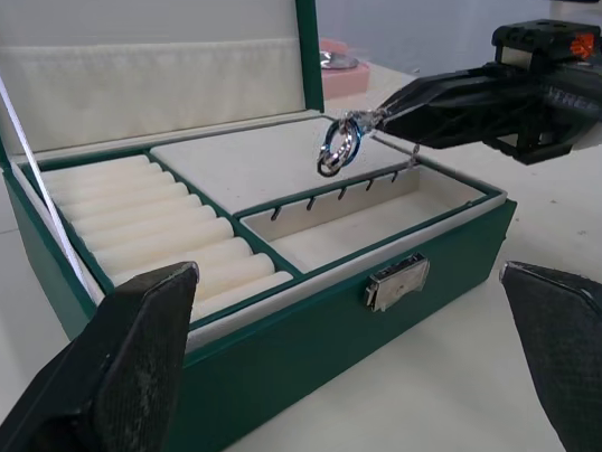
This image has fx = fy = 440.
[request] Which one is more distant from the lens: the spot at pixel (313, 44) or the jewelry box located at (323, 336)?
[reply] the spot at pixel (313, 44)
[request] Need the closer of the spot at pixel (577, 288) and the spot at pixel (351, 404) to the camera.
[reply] the spot at pixel (577, 288)
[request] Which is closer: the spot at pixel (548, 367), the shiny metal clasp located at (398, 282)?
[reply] the spot at pixel (548, 367)
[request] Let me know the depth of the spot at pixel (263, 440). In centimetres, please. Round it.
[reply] approximately 17 cm
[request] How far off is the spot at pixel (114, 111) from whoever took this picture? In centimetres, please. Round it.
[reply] approximately 27 cm
